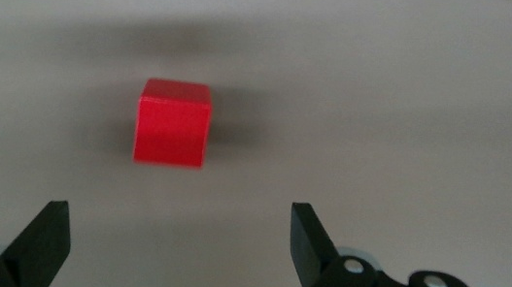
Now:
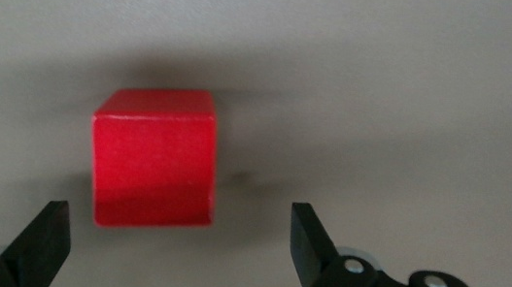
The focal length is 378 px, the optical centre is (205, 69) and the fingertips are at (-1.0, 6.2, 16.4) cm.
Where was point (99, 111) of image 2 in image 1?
[142, 94]
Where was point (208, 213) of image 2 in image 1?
[201, 161]
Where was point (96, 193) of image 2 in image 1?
[136, 143]
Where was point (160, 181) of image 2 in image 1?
[175, 140]
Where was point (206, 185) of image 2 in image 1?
[201, 146]
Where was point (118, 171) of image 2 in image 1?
[151, 132]
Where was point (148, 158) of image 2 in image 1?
[169, 126]
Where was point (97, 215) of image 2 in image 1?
[135, 156]
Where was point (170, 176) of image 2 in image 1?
[181, 137]
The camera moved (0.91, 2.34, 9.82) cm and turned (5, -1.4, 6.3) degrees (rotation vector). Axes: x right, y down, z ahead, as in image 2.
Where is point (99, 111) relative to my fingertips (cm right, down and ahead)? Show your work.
In image 1: (142, 94)
Lens distortion: small
With the camera's turn undone = (142, 94) rotated by (-5, 1.4, -6.3) degrees = (156, 134)
Parallax in x = 156 - 99 = 57 px
Pixels from centre = 156 - 205 = -49 px
Depth = (focal length · move right - pixels from centre · move ahead) / parallax = (378 · 0.91 - (-49) · 9.82) / 57 = (343.98 - (-481.18)) / 57 = 825.16 / 57 = 14.5 cm
Right of the camera = (x - centre x) · depth / focal length = (99 - 205) · 14.5 / 378 = -4.1 cm
Down from the camera = (y - centre y) · depth / focal length = (111 - 69) · 14.5 / 378 = 1.6 cm
From the fingertips = (right, down, depth) - fingertips = (-4.1, 1.6, 14.5) - (-1.0, 6.2, 16.4) = (-3.1, -4.6, -1.9) cm
Between the fingers? no
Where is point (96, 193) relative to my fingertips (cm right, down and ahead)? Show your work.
In image 1: (136, 143)
Lens distortion: small
With the camera's turn undone = (136, 143) rotated by (-5, 1.4, -6.3) degrees = (155, 184)
Parallax in x = 155 - 96 = 59 px
Pixels from centre = 155 - 205 = -50 px
Depth = (focal length · move right - pixels from centre · move ahead) / parallax = (378 · 0.91 - (-50) · 9.82) / 59 = (343.98 - (-491)) / 59 = 834.98 / 59 = 14.2 cm
Right of the camera = (x - centre x) · depth / focal length = (96 - 205) · 14.2 / 378 = -4.1 cm
Down from the camera = (y - centre y) · depth / focal length = (193 - 69) · 14.2 / 378 = 4.7 cm
From the fingertips = (right, down, depth) - fingertips = (-4.1, 4.7, 14.2) - (-1.0, 6.2, 16.4) = (-3.1, -1.5, -2.2) cm
Between the fingers? maybe
